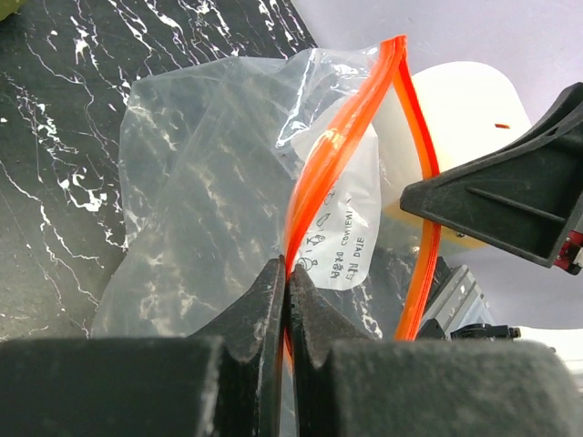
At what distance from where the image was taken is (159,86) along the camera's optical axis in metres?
0.469

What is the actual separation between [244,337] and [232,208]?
368 mm

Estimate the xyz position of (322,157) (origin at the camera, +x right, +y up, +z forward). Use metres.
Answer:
(0.011, 0.022, 0.141)

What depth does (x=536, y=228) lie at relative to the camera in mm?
200

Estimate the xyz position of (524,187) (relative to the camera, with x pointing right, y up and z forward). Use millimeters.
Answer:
(119, 16, 200)

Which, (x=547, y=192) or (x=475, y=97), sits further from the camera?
(x=475, y=97)

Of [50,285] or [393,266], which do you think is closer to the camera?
[50,285]

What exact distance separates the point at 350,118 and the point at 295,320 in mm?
89

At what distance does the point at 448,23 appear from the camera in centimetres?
65.0

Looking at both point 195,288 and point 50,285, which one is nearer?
point 50,285

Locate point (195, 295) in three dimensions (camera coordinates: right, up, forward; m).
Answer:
(-0.095, -0.076, 0.388)

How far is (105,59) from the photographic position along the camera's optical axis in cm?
43.6

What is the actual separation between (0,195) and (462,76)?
50.6cm

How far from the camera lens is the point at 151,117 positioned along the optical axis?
1.461 feet

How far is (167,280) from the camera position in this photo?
37.9 cm

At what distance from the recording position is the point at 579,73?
1.851 ft

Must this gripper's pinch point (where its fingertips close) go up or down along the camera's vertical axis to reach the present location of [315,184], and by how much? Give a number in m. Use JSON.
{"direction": "up", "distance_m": 0.032}

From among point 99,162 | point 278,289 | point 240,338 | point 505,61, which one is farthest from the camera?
point 505,61

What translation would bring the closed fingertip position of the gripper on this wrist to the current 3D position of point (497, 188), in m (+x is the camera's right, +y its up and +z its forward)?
(0.110, 0.036, 0.056)

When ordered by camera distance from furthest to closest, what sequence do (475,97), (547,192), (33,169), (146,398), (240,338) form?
(475,97), (33,169), (547,192), (240,338), (146,398)

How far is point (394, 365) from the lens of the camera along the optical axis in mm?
32

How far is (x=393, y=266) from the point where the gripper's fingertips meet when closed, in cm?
51.1

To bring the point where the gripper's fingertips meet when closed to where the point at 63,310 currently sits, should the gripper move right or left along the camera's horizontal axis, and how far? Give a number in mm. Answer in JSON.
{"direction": "left", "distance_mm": 183}

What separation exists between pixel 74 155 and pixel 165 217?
0.102 m

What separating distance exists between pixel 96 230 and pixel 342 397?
1.225ft

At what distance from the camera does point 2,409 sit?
30 millimetres

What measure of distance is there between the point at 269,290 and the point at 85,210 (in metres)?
0.309
